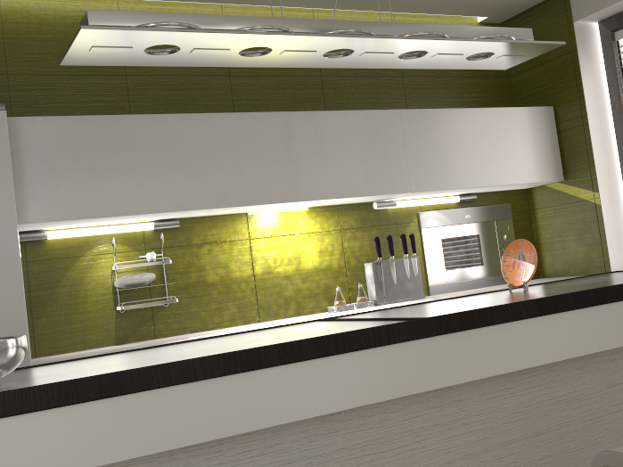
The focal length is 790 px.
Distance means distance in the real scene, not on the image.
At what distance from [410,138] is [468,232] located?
0.80m

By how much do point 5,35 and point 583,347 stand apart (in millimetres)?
2733

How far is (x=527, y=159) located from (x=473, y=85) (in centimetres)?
61

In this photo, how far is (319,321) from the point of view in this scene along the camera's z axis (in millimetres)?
2706

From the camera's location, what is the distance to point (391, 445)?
232 centimetres

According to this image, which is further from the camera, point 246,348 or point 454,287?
point 454,287

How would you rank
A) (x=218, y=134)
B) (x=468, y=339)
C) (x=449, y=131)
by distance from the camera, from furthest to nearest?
(x=449, y=131), (x=218, y=134), (x=468, y=339)

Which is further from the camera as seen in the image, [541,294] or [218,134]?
[218,134]

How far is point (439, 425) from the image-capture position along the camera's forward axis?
2404 millimetres

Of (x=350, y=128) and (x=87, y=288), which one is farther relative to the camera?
(x=350, y=128)

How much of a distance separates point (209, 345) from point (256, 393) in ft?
1.26

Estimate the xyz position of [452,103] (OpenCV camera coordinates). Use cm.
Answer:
(82, -76, 458)

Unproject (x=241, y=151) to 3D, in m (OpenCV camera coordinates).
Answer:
(-0.32, -0.37, 3.59)

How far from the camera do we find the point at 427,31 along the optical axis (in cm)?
263

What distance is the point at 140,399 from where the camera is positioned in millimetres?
1812

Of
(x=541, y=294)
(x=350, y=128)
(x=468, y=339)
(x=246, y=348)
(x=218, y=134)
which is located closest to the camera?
(x=246, y=348)

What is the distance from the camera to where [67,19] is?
11.9 feet

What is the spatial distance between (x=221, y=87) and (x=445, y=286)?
164cm

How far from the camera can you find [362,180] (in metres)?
3.86

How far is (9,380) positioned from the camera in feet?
6.48

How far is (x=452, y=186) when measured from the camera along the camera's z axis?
161 inches

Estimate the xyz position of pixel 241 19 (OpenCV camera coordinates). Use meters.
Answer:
(-0.21, -0.64, 2.33)

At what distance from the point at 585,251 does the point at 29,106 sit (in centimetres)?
299
